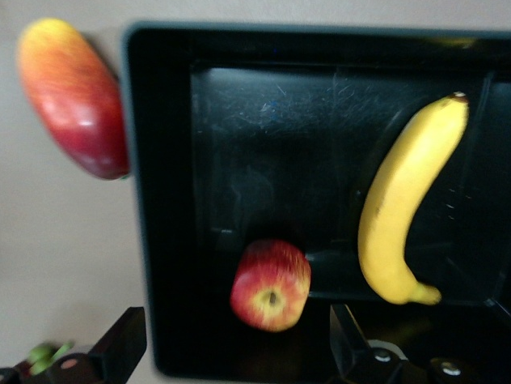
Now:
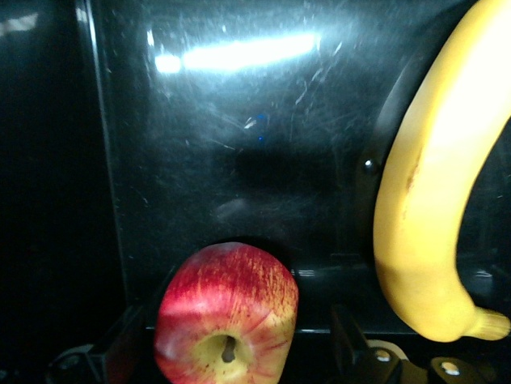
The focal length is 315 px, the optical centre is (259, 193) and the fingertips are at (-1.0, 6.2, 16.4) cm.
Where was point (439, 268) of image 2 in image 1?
[393, 259]
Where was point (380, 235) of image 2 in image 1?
[361, 237]
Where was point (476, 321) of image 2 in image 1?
[418, 291]
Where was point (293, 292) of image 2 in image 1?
[308, 269]
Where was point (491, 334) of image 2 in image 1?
[428, 301]
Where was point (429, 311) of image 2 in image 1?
[387, 283]
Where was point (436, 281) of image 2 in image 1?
[391, 266]
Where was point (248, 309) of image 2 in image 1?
[285, 278]
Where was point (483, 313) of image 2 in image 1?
[422, 286]
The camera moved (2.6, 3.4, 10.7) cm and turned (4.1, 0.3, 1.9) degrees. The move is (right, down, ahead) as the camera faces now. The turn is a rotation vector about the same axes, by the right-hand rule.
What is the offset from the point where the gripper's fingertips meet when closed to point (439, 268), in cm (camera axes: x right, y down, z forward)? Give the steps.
In image 1: (393, 259)
Lens distortion: small
With the camera's turn undone = (393, 259) rotated by (-4.1, -0.3, -1.9) degrees = (396, 278)
Parallax in x = 396 − 439 = -43 px
Pixels from centre = 396 − 259 = 137 px
Depth = (focal length × move right − pixels from centre × move ahead) / parallax = (315 × 2.6 − 137 × 10.7) / (-43) = (819 − 1465.9) / (-43) = -646.9 / (-43) = 15.0 cm
Right of the camera = (x − centre x) × depth / focal length = (439 − 259) × 15.0 / 315 = 8.6 cm
Down from the camera = (y − centre y) × depth / focal length = (268 − 193) × 15.0 / 315 = 3.6 cm
Offset = (right, down, depth) − fingertips = (8.6, 3.6, 15.0) − (-1.0, 6.2, 16.4) = (9.6, -2.6, -1.4) cm
Between the fingers? no
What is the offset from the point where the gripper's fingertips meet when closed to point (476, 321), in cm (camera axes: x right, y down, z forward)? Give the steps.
In image 1: (418, 291)
Lens distortion: small
With the camera's turn undone = (418, 291) rotated by (-4.1, -0.3, -1.9) degrees = (423, 311)
Parallax in x = 423 − 476 = -53 px
Pixels from centre = 423 − 259 = 164 px
Depth = (focal length × move right − pixels from centre × move ahead) / parallax = (315 × 2.6 − 164 × 10.7) / (-53) = (819 − 1754.8) / (-53) = -935.8 / (-53) = 17.7 cm
Right of the camera ≈ 12.4 cm
Down from the camera ≈ 7.2 cm
Offset = (right, down, depth) − fingertips = (12.4, 7.2, 17.7) − (-1.0, 6.2, 16.4) = (13.4, 1.0, 1.3) cm
Between the fingers? no
